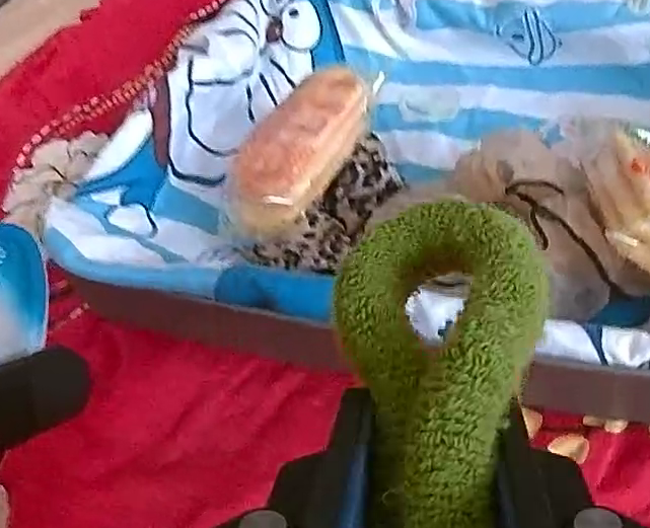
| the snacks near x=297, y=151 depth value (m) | 0.251 |
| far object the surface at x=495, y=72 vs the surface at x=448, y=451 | surface at x=495, y=72 |
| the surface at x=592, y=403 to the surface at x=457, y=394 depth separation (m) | 0.093 |
